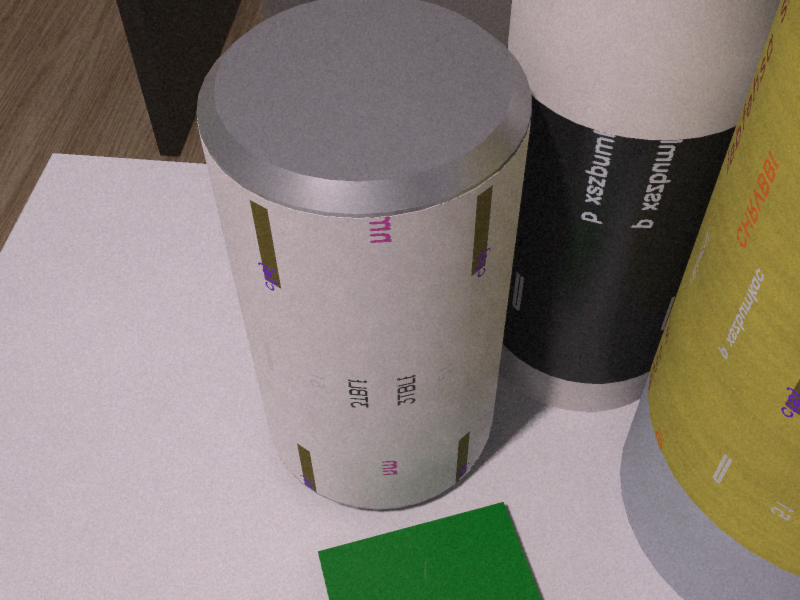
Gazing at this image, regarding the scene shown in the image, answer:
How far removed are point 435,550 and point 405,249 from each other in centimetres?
10.5

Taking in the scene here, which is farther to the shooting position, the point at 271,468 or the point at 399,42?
the point at 271,468

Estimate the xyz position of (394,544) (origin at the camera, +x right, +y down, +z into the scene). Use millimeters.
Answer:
(-1, 65, 241)

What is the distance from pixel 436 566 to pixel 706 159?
0.122 metres

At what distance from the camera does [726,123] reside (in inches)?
7.45

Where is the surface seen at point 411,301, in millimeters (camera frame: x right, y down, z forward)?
(2, 0, 180)

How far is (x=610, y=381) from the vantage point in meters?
0.259

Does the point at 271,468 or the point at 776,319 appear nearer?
the point at 776,319

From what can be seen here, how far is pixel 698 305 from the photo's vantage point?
18.5 centimetres

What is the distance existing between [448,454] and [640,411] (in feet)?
0.168

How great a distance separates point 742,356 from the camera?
0.563 ft

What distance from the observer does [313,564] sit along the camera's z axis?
0.242 meters

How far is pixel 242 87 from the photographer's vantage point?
0.575ft

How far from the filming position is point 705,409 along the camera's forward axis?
0.190 metres

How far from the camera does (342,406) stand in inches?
8.20

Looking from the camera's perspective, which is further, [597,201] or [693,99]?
[597,201]

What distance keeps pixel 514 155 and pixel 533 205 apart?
51mm
